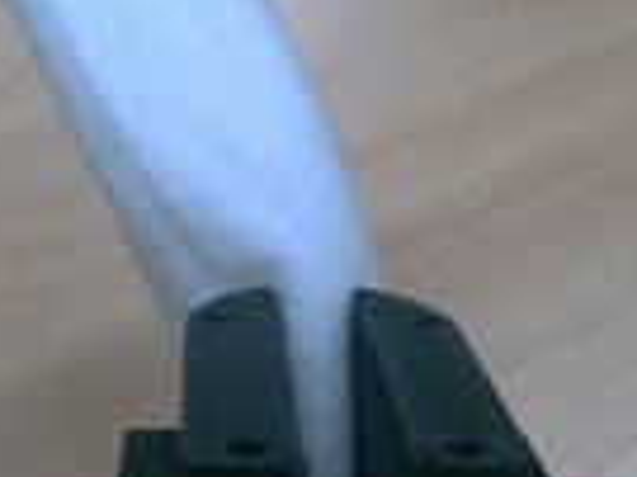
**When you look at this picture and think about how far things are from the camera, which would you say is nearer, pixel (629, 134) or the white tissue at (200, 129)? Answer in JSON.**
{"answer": "white tissue at (200, 129)"}

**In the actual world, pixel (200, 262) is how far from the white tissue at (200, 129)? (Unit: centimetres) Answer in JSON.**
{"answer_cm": 1.3}

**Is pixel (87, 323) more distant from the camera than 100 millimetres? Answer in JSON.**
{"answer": true}

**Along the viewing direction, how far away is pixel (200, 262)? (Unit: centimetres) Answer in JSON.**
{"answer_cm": 9.6}

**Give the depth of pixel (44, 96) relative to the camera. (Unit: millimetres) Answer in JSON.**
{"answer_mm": 218}

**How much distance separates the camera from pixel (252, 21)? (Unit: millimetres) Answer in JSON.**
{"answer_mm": 107}

